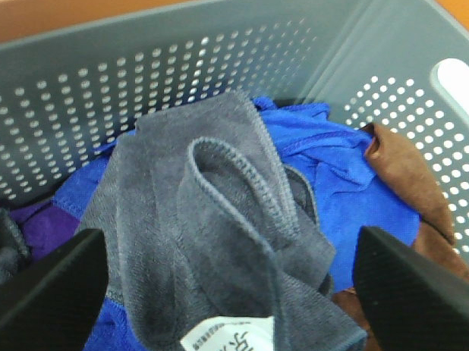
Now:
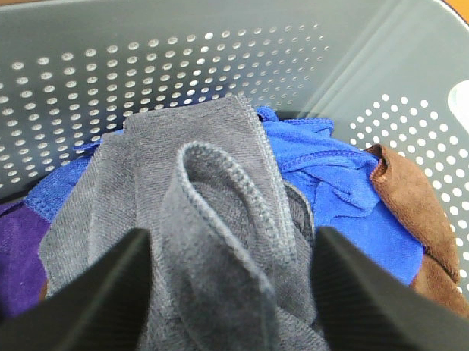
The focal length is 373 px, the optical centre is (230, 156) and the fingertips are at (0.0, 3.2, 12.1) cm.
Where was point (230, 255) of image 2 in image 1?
[238, 229]
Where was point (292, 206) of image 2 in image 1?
[293, 186]
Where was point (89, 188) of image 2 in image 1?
[111, 184]
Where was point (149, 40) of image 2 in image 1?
[153, 50]
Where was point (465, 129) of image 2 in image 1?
[449, 103]
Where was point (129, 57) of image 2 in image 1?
[136, 67]
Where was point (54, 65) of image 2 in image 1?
[71, 80]
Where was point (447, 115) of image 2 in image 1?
[432, 92]
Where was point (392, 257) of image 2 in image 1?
[391, 225]
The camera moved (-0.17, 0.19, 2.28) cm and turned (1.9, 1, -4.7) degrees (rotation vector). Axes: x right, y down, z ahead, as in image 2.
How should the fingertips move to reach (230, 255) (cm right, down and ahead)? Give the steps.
Match in image 1: (238, 229)
Lens distortion: small, but the parallax is too slight for a reliable depth
Depth ≈ 9.7 cm
Right of the camera = (x − centre x) × depth / focal length = (230 − 230) × 9.7 / 373 = 0.0 cm
Down from the camera = (y − centre y) × depth / focal length = (255 − 156) × 9.7 / 373 = 2.6 cm
Offset = (right, down, depth) − fingertips = (0.0, 2.6, 9.7) − (0.0, 3.2, 12.1) = (0.0, -0.6, -2.4) cm
Would closing now pinch that exact spot? maybe
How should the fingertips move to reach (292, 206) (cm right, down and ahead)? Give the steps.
Match in image 1: (293, 186)
Lens distortion: small
Without the rotation = (293, 186) rotated by (-1.9, -1, 4.7) degrees = (283, 203)
Parallax in x = 283 − 292 = -9 px, too small to triangulate
Depth ≈ 23.2 cm
Right of the camera = (x − centre x) × depth / focal length = (292 − 230) × 23.2 / 373 = 3.9 cm
Down from the camera = (y − centre y) × depth / focal length = (206 − 156) × 23.2 / 373 = 3.1 cm
Offset = (right, down, depth) − fingertips = (3.9, 3.1, 23.2) − (0.0, 3.2, 12.1) = (3.9, -0.1, 11.1) cm
Would closing now pinch that exact spot? no
